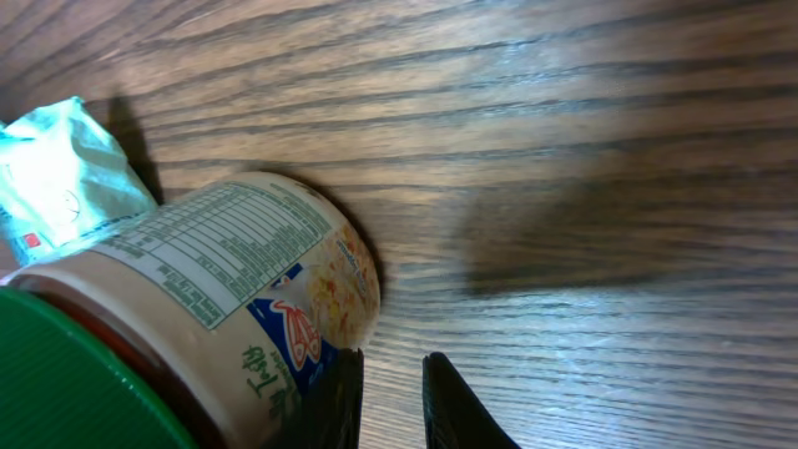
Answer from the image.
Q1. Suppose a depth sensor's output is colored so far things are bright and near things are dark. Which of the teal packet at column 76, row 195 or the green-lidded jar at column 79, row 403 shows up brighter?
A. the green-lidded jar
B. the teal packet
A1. B. the teal packet

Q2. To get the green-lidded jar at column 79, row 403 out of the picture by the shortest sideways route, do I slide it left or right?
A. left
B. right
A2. A. left

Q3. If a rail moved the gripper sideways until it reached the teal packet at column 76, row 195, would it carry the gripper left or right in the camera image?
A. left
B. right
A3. A. left

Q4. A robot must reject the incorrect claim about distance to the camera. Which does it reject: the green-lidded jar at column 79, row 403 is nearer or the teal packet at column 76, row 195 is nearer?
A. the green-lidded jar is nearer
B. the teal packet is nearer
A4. B. the teal packet is nearer

